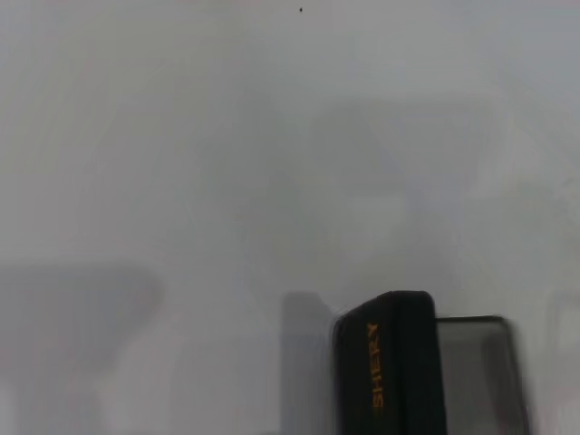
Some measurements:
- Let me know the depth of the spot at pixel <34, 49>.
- Maybe 29.9 centimeters.
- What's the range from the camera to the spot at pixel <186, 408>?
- The depth is 24.8 centimeters.
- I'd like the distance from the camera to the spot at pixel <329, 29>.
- 32.9 centimeters.
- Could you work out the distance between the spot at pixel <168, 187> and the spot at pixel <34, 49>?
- 10.6 centimeters
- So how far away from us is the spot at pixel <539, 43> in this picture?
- Around 34.8 centimeters.
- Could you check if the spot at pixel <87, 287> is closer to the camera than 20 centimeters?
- no
